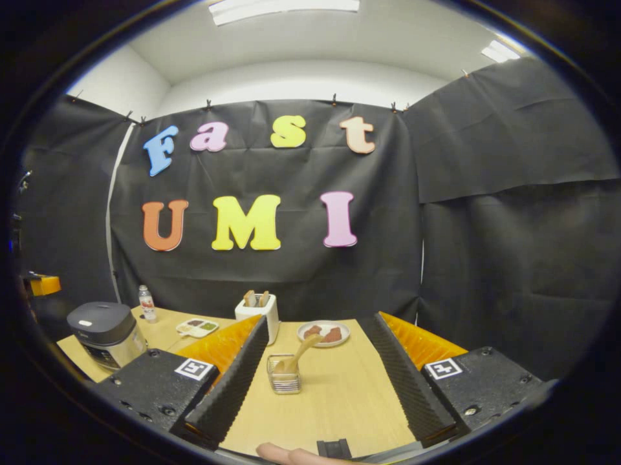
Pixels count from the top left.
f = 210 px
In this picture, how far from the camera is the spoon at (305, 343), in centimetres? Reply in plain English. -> The depth of the spoon at (305, 343) is 42 centimetres.
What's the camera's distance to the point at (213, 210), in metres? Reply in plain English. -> Along the camera's viewing axis, the point at (213, 210) is 1.00 metres out.
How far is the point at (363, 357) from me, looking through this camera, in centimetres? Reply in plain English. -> The camera is separated from the point at (363, 357) by 55 centimetres.
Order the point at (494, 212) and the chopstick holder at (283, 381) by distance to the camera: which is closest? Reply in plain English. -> Checking the point at (494, 212) against the chopstick holder at (283, 381), the one with less depth is the chopstick holder at (283, 381).
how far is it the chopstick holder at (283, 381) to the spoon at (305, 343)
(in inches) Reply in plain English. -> Measured in 3D, the distance from the chopstick holder at (283, 381) to the spoon at (305, 343) is 5 inches.
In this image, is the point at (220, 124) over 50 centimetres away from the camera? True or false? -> True.
